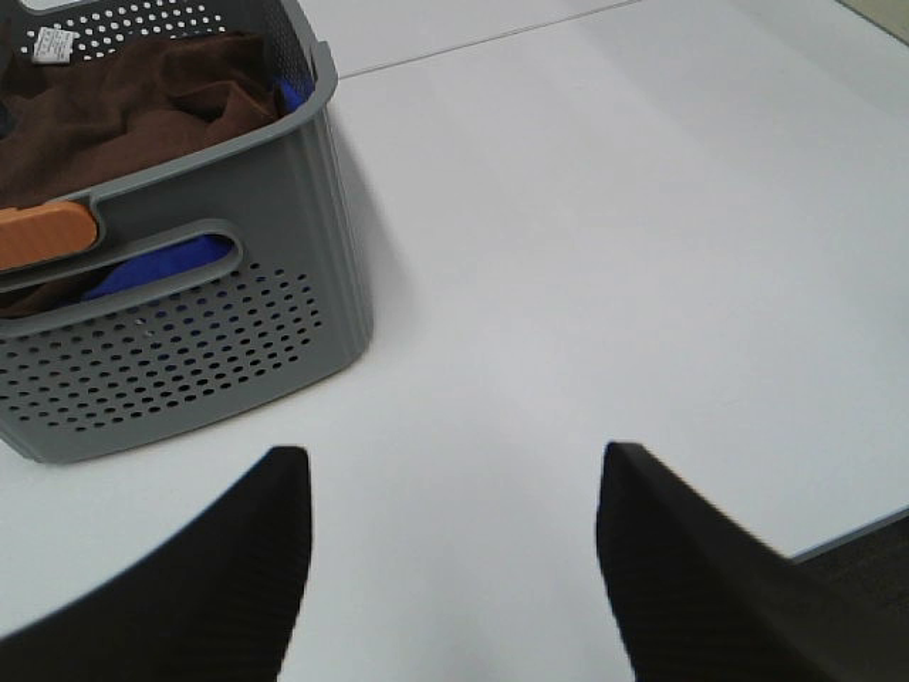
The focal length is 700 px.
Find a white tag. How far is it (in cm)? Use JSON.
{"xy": [54, 41], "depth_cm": 55.5}
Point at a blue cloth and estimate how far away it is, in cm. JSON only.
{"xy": [168, 262], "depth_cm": 34.1}
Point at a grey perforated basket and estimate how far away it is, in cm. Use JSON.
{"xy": [124, 370], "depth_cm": 37.1}
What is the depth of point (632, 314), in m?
0.476
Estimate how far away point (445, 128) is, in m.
0.640
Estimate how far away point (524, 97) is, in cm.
66.3
